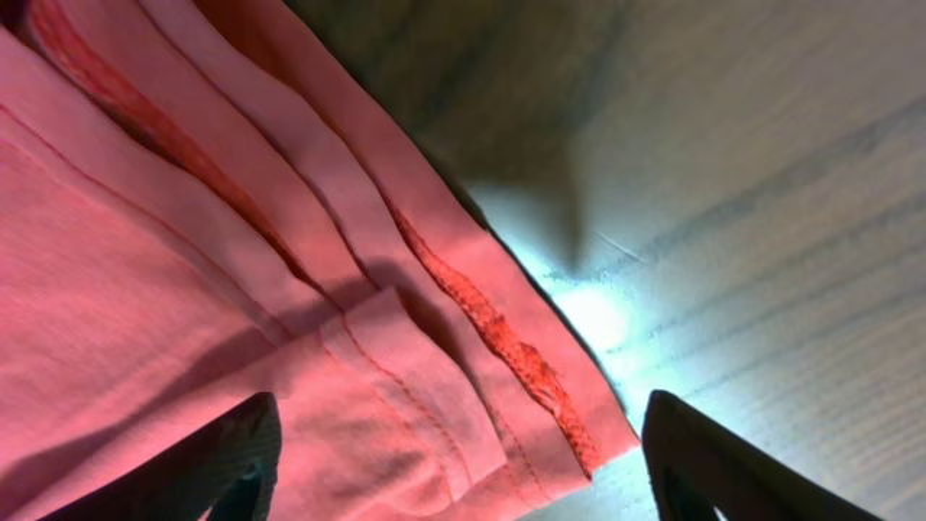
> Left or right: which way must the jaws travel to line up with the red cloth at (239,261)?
left
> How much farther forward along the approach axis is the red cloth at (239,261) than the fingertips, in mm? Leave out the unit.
27
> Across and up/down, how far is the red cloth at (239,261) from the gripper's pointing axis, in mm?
left: 51 / up: 25
